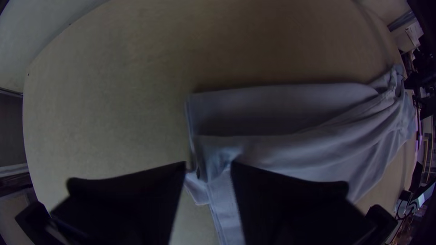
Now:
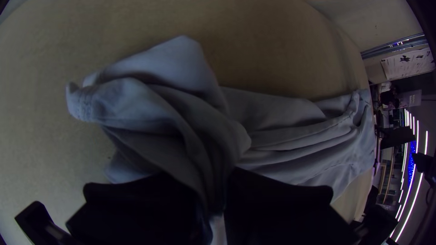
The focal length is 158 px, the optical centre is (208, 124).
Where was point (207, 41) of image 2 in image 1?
[303, 49]
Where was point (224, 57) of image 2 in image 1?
[315, 60]
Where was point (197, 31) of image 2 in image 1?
[295, 42]
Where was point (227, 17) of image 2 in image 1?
[305, 27]
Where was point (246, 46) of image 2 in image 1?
[322, 49]
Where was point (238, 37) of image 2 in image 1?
[317, 43]
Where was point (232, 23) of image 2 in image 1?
[309, 32]
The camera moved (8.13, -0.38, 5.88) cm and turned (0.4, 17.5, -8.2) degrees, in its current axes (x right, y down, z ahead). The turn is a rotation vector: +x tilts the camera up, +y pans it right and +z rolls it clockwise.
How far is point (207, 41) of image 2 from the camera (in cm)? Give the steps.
Same point in image 1: (303, 49)
Lens distortion: too large to triangulate
Depth by eye ≈ 12.9 cm
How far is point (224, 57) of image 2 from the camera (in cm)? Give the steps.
Same point in image 1: (315, 60)
Lens distortion: too large to triangulate
Depth by eye ≈ 13.4 cm
